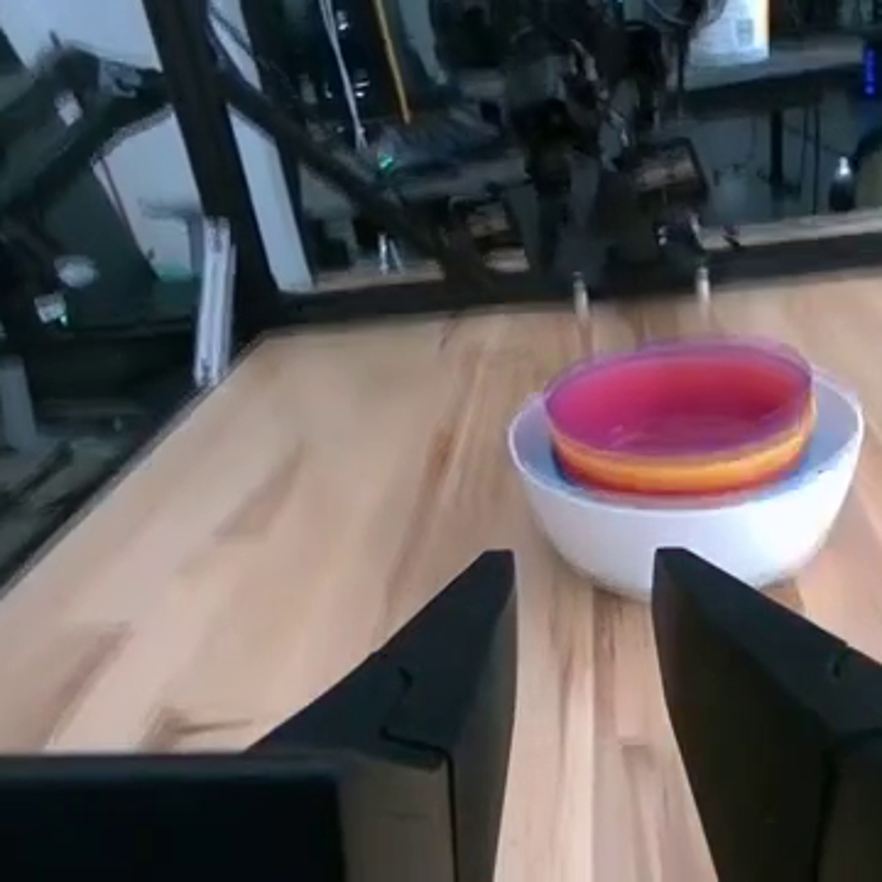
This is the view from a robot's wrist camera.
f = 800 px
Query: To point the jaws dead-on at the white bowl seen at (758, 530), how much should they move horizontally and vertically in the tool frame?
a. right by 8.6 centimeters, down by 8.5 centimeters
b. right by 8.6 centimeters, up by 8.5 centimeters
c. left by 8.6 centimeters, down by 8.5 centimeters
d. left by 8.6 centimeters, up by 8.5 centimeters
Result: a
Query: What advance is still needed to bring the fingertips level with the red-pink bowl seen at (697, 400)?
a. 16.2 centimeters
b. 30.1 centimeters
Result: b
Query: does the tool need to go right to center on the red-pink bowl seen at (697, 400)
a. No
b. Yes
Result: b
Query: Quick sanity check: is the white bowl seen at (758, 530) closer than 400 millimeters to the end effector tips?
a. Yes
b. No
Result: a
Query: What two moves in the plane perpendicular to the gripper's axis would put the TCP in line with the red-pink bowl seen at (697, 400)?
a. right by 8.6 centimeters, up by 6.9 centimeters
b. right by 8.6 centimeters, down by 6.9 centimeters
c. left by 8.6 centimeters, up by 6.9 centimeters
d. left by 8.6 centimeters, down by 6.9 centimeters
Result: b
